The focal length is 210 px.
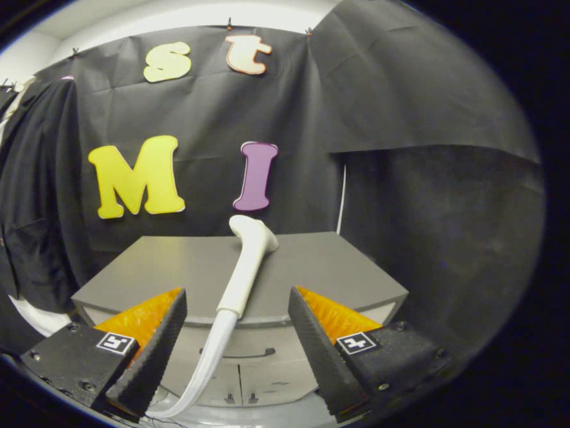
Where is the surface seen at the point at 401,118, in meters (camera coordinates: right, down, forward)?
(0.293, -0.248, 0.380)

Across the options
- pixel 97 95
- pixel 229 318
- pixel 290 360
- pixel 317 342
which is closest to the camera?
pixel 317 342

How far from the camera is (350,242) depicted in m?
0.725

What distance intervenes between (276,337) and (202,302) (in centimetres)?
11.1

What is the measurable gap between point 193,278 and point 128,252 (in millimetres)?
209

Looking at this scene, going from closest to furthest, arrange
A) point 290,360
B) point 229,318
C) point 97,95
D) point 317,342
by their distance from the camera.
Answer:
1. point 317,342
2. point 229,318
3. point 290,360
4. point 97,95

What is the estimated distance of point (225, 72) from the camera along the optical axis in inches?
22.93

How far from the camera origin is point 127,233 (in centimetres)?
61.6

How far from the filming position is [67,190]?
1.492 ft

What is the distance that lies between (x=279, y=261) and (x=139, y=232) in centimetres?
59.7

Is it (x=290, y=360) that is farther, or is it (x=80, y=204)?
(x=80, y=204)

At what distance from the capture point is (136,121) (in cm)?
53.4

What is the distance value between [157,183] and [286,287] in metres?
0.609

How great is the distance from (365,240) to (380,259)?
9.5 centimetres

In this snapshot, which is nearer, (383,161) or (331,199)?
(383,161)

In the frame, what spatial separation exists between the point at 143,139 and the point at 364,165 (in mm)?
764

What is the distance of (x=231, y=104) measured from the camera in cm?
63.4

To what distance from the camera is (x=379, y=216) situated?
1.901 ft

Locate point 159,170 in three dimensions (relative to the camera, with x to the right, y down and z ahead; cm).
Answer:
(-43.1, -17.5, 61.0)

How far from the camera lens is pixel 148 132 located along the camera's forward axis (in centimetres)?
56.4

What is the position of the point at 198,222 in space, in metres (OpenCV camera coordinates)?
(-0.311, 0.036, 0.709)

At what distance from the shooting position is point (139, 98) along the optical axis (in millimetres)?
511

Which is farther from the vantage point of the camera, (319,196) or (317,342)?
(319,196)
